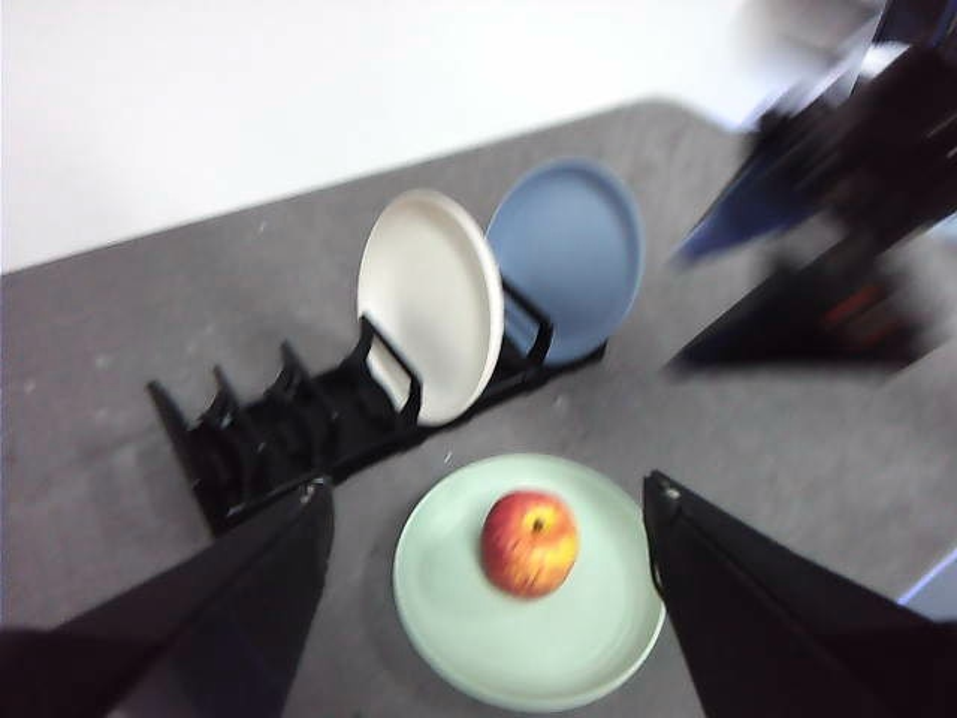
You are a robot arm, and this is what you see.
Input: I'm teleoperating. How do I nudge the gripper in its own frame to get to the apple? A rough figure will do.
Output: 0.03 m right, 0.22 m down, 0.29 m forward.
